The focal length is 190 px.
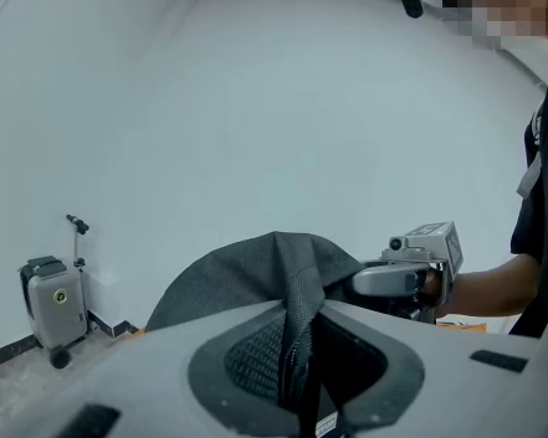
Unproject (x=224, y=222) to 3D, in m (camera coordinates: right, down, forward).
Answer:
(-0.244, 0.019, 0.918)

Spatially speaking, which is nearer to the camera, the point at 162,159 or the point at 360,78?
the point at 360,78

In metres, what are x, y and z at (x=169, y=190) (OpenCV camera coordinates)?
(-0.571, -0.150, 0.967)

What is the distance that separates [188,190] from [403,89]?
1.28 meters

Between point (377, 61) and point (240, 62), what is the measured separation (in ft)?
2.57

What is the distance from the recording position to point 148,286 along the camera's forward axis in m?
1.01

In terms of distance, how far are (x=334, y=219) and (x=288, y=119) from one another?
53.9 cm

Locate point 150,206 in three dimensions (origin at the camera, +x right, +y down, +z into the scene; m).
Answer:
(-0.702, -0.064, 0.991)

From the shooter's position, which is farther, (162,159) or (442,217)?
(162,159)

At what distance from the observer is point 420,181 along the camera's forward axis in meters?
0.76

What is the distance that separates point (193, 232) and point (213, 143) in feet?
1.54

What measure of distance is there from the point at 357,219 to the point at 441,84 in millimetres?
998

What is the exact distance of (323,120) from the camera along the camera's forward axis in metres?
0.82

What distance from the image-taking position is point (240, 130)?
0.90 meters

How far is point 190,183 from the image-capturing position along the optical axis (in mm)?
946

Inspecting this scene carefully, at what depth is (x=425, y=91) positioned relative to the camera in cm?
71.2

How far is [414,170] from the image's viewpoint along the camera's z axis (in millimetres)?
758

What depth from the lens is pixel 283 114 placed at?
2.807ft

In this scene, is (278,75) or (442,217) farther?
(278,75)

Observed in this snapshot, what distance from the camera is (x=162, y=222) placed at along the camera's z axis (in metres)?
0.98

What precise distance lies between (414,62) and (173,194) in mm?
1591
